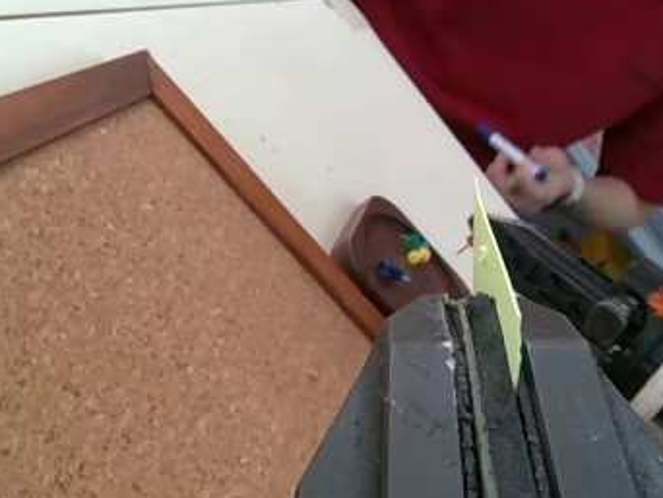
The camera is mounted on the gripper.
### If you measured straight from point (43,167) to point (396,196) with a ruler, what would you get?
About 11.2 inches

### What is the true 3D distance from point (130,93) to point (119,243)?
About 3.0 inches

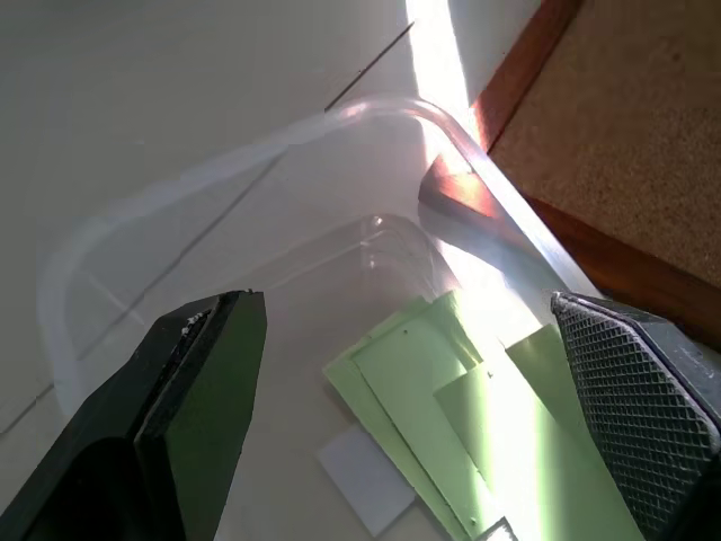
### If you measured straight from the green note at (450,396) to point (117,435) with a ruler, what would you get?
About 5.0 inches

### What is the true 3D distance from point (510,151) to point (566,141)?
About 1.0 inches

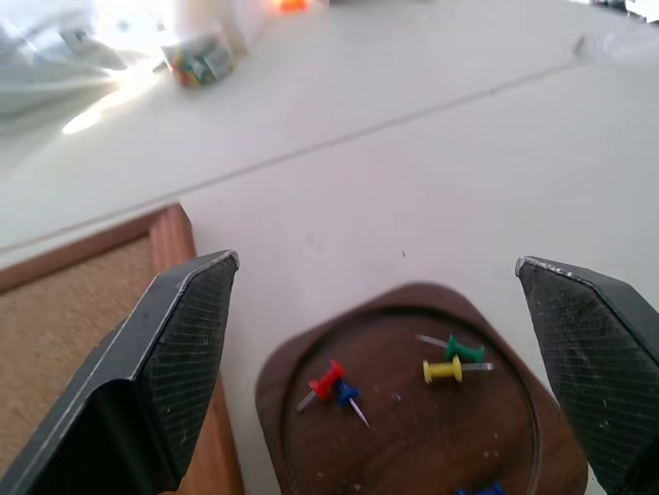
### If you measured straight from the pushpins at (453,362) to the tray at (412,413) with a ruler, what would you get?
About 0.9 inches

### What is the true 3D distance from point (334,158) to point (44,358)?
About 7.5 inches

